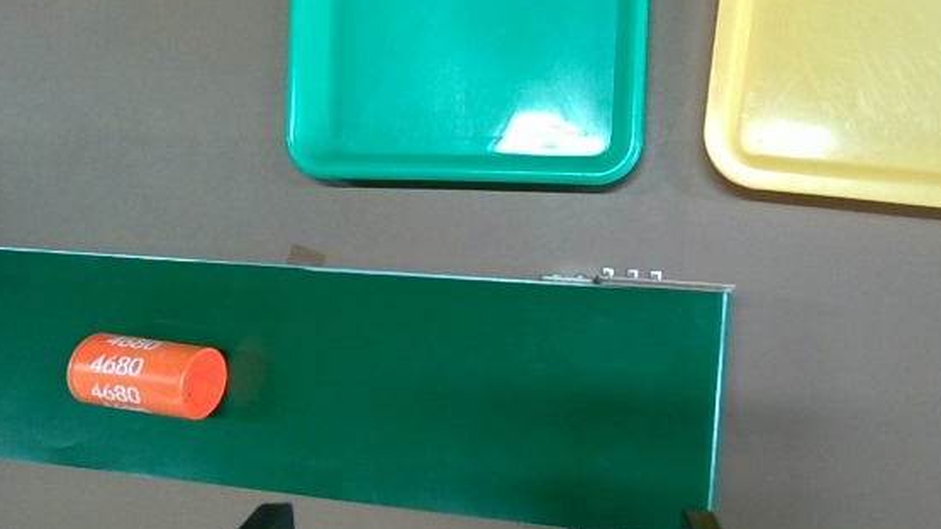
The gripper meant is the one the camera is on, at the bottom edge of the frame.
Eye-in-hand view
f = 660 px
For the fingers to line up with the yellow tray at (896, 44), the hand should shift 25cm right.
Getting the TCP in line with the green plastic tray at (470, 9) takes 3cm left and 22cm up.
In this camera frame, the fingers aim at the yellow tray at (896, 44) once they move up.
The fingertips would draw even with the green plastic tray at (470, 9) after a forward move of 33cm.
